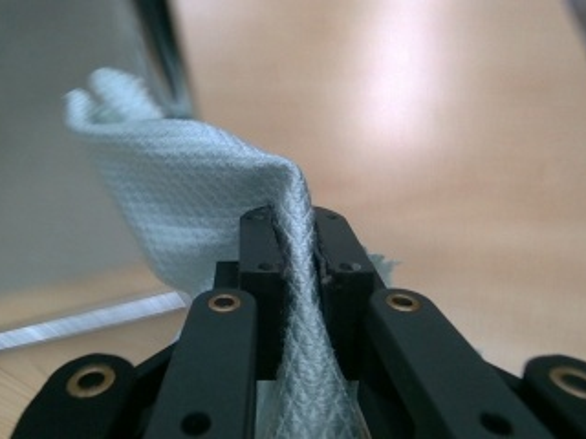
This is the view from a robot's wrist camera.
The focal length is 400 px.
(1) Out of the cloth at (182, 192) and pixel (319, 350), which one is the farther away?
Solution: cloth at (182, 192)
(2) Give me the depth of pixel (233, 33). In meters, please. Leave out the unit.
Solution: 0.329
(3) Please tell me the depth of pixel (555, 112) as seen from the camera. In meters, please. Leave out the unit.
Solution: 0.266
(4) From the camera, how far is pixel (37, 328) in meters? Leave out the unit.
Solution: 0.171
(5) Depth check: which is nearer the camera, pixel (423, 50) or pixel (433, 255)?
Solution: pixel (433, 255)
